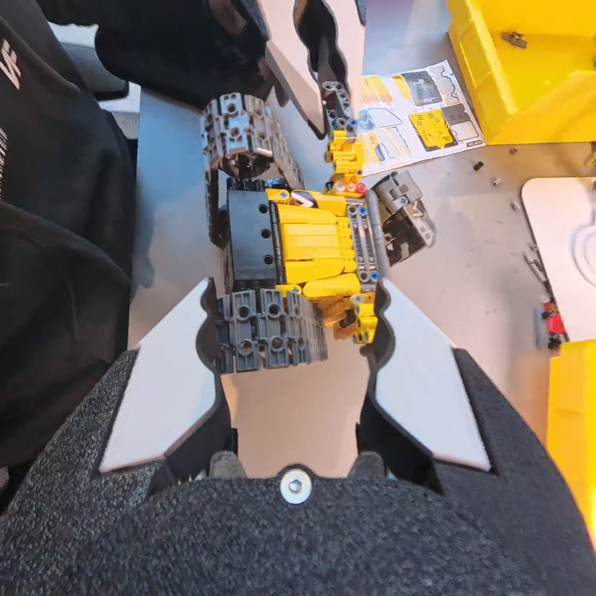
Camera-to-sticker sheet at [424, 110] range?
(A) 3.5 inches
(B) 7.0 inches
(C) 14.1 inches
C
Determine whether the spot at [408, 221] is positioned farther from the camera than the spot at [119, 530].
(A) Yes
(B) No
A
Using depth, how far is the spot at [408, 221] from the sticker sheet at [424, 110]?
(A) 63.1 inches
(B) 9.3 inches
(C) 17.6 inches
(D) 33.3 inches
B
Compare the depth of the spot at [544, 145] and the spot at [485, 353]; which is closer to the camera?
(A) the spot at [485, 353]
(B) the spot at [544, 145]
A
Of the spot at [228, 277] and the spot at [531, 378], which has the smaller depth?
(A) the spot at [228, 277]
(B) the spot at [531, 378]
A
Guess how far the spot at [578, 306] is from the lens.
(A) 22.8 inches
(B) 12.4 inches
B
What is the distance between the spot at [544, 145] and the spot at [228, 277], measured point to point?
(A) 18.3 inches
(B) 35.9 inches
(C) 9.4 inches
A
